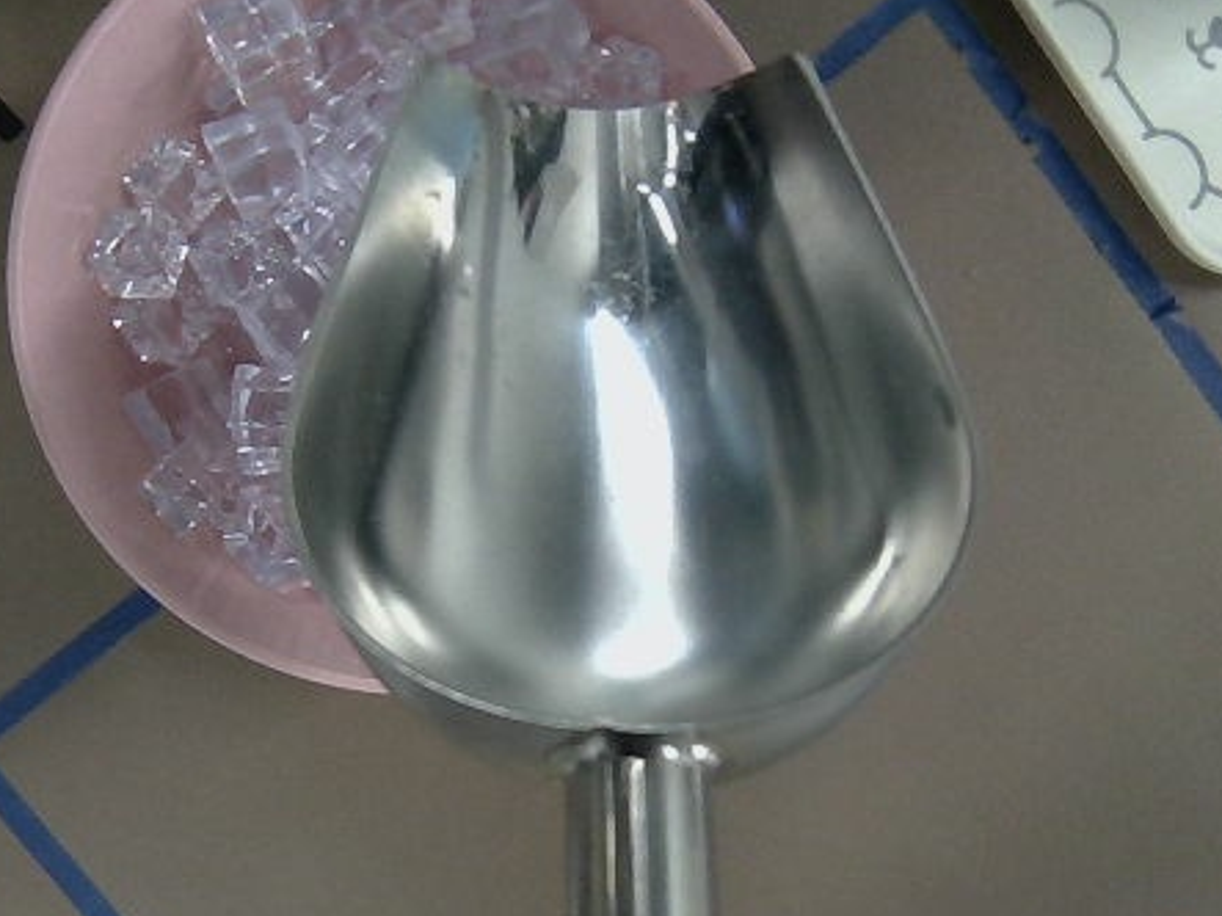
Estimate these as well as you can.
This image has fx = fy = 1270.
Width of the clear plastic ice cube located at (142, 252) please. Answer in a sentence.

The real width of the clear plastic ice cube located at (142, 252) is roughly 2.7 cm.

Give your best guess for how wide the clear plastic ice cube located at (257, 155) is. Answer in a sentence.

For the clear plastic ice cube located at (257, 155), the width is 2.3 cm.

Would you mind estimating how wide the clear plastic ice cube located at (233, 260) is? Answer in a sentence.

In reality, the clear plastic ice cube located at (233, 260) is 2.5 cm wide.

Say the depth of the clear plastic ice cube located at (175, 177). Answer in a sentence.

The camera is separated from the clear plastic ice cube located at (175, 177) by 32.4 cm.

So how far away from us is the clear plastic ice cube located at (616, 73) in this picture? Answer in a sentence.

The clear plastic ice cube located at (616, 73) lies at roughly 32.6 cm from the camera.

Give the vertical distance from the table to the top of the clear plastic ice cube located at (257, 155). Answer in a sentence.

The top of the clear plastic ice cube located at (257, 155) is 7.9 cm above the table.

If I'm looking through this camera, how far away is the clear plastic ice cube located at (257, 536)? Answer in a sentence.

From where the picture was taken, the clear plastic ice cube located at (257, 536) is about 34.9 cm away.

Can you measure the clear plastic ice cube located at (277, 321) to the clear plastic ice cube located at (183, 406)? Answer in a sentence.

The straight-line distance between the clear plastic ice cube located at (277, 321) and the clear plastic ice cube located at (183, 406) is 3.5 cm.

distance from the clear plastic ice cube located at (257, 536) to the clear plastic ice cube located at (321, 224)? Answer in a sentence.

Between the clear plastic ice cube located at (257, 536) and the clear plastic ice cube located at (321, 224), the distance is 8.4 cm.

